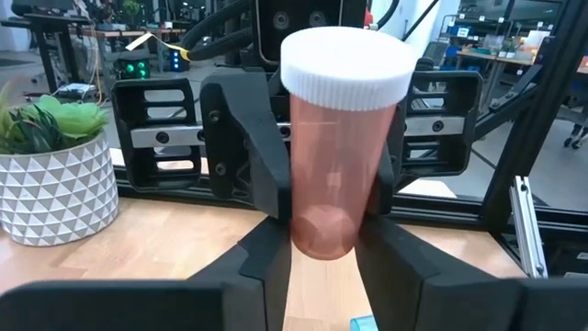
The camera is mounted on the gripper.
Q1. is the camera less than 6.4 m away from the surface at (48, 78)
True or false?
A1. true

Q2. distance camera the surface at (549, 293)
Tell me briefly.
A2. I'd say 0.03 m.

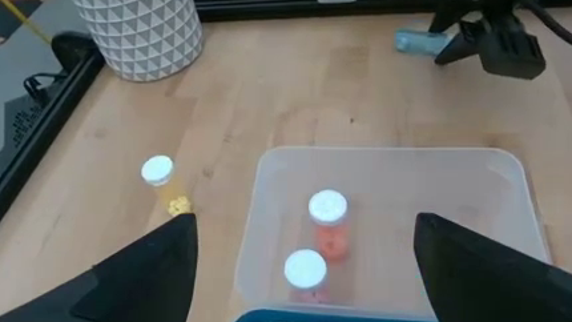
Q3. is the camera less than 0.6 m away from the surface at (540, 81)
True or false?
A3. true

Q4. distance camera the surface at (145, 135)
Tell me briefly.
A4. I'd say 0.47 m.

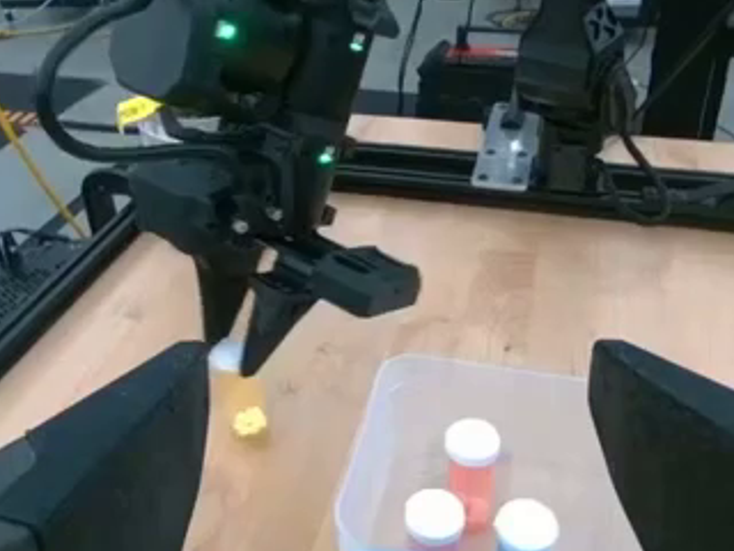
Q5. is the camera less than 0.8 m away from the surface at (347, 253)
True or false?
A5. true

Q6. distance camera the surface at (269, 283)
Tell me briefly.
A6. I'd say 0.38 m.

